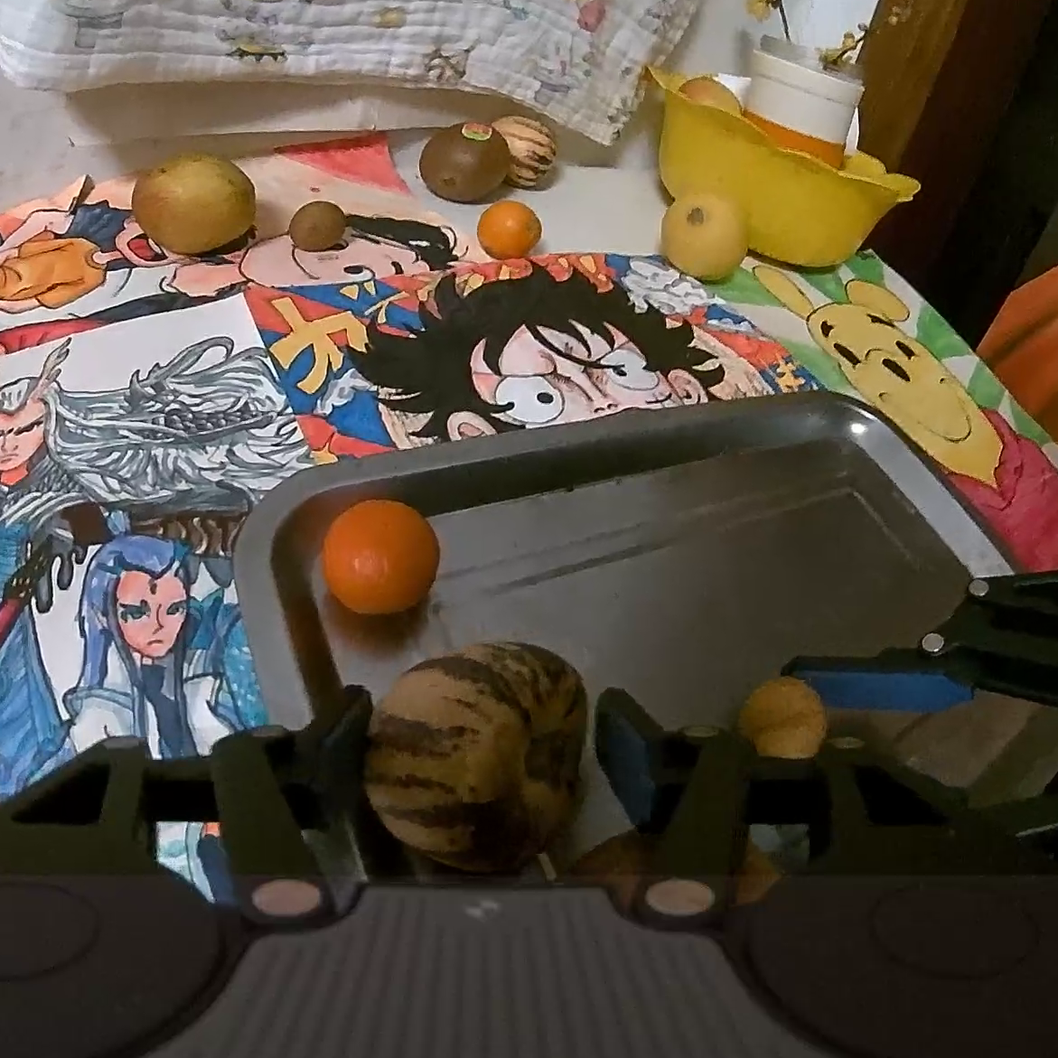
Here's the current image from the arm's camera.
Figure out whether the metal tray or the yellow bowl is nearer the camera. Comparing how far the yellow bowl and the metal tray are from the camera, the nearer is the metal tray.
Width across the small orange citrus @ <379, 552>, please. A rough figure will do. The breadth of the small orange citrus @ <379, 552> is about 32 mm.
